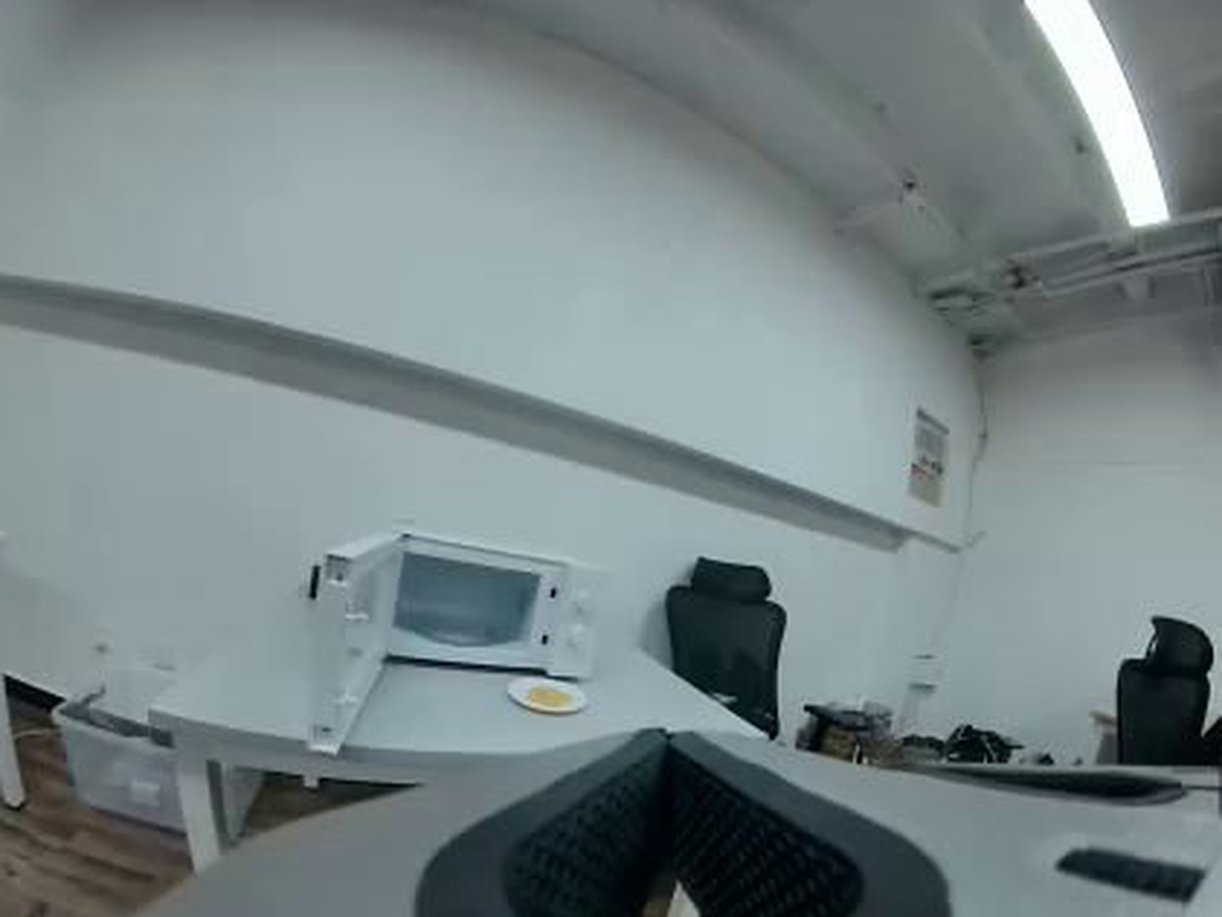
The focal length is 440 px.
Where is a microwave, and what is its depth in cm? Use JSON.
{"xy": [442, 622], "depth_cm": 94.6}
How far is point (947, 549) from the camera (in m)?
2.826
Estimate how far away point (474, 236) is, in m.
1.213
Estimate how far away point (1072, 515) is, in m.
2.268
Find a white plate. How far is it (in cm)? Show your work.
Location: (526, 689)
Edges: (508, 691), (583, 701)
Size in pixels = sqrt((583 - 508)^2 + (701 - 691)^2) = 76 px
True size: about 14.3 cm
Distance = focal length * true size / size in pixels = 440 * 14.3 / 76 = 82.8 cm
